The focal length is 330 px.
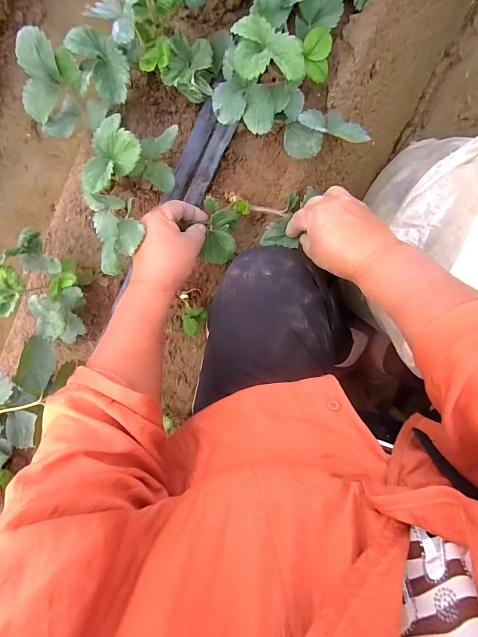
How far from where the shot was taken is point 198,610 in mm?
156

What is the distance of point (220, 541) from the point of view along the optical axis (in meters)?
0.19

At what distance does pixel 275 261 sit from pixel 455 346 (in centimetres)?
18.8

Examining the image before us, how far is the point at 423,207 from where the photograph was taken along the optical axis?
0.41 meters

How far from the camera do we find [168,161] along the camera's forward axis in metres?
0.46

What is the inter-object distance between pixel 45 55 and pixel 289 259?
0.35 metres

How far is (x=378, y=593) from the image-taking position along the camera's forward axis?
156 millimetres

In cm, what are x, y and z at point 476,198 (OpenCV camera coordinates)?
(24.8, -12.5, 34.8)

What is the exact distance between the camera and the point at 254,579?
6.53 inches

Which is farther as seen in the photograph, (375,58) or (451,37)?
(451,37)

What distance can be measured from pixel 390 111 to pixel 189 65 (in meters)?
0.33

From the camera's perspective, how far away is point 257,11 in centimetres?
34.1

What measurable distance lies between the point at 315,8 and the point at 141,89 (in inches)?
9.20

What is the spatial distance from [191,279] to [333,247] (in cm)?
23.3

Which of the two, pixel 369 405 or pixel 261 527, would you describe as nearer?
pixel 261 527

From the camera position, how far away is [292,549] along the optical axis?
0.589 ft

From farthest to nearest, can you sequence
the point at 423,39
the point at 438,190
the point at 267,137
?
the point at 423,39 > the point at 267,137 > the point at 438,190

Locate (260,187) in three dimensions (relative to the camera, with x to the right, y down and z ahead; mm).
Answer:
(30, -184, 469)

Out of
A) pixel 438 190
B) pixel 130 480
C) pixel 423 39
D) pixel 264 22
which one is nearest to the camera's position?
pixel 130 480

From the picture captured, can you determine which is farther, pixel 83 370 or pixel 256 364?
pixel 256 364

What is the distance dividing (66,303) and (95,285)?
0.06 meters

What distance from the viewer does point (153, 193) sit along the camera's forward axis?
1.552 feet

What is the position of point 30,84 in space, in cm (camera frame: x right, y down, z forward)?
(-24.6, -27.6, 39.3)
